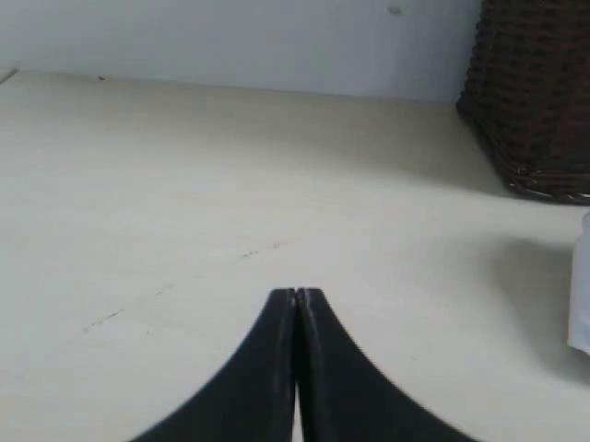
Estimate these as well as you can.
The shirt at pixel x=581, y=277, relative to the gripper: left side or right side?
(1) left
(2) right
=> (2)
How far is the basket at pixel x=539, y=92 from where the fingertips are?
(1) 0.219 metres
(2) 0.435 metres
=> (2)
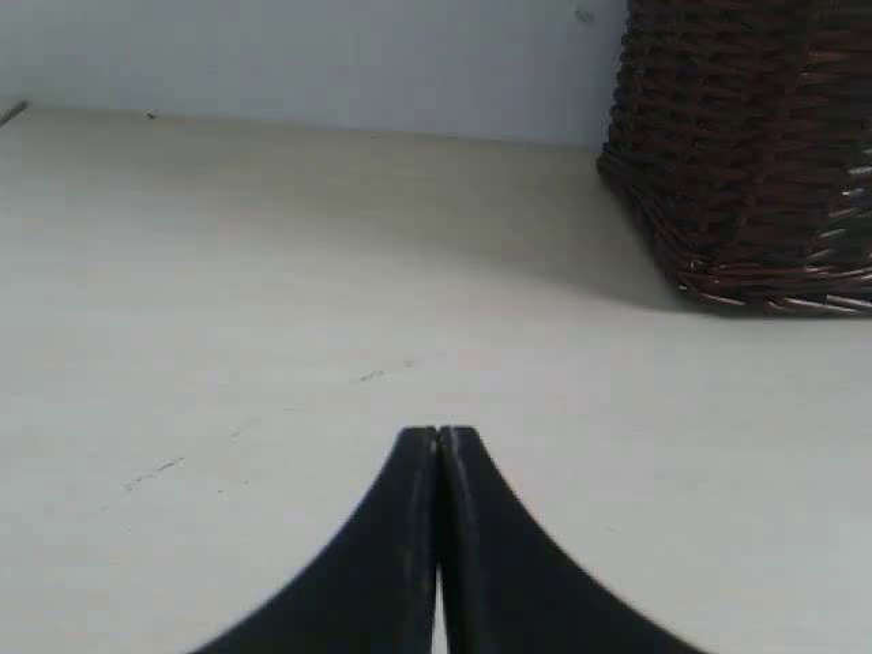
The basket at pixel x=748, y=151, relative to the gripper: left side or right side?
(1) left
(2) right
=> (2)
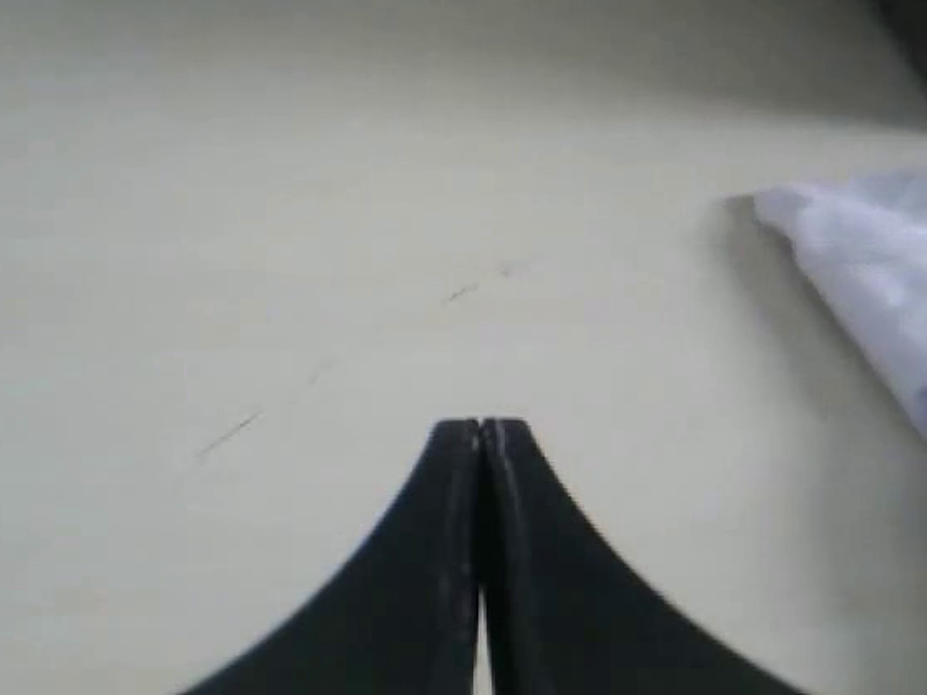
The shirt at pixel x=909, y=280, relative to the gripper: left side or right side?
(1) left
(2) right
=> (2)
